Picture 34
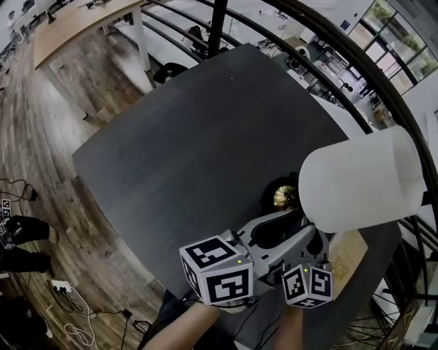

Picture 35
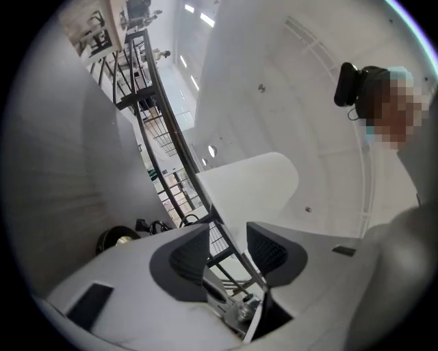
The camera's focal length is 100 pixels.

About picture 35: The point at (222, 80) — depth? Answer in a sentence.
Relative to the camera, the point at (222, 80) sits at a depth of 2.38 m.
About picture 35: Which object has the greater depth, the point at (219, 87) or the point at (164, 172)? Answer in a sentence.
Of the point at (219, 87) and the point at (164, 172), the one with the larger depth is the point at (164, 172).
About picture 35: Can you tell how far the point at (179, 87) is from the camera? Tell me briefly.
The point at (179, 87) sits 3.96 m from the camera.
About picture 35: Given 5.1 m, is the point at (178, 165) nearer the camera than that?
No.
